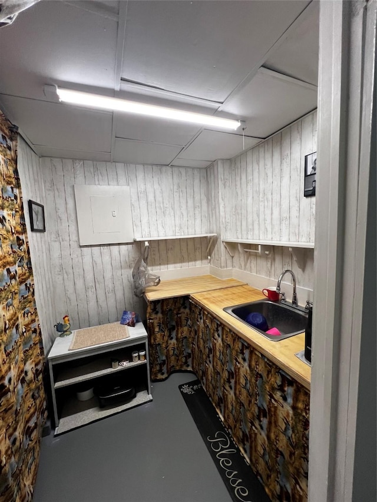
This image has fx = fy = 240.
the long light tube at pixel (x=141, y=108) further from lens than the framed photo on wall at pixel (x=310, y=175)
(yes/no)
no
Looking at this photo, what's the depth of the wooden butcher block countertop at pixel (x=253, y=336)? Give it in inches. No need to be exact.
It's about 52 inches away.
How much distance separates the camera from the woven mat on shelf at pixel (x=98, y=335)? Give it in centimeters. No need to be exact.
About 194 centimeters from the camera.
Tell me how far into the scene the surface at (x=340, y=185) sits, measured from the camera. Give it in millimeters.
Looks like 636 millimeters.
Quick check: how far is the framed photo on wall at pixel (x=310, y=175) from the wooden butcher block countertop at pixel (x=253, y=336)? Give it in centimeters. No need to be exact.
Estimated: 109 centimeters.
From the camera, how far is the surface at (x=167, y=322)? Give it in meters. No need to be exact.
Looks like 2.08 meters.
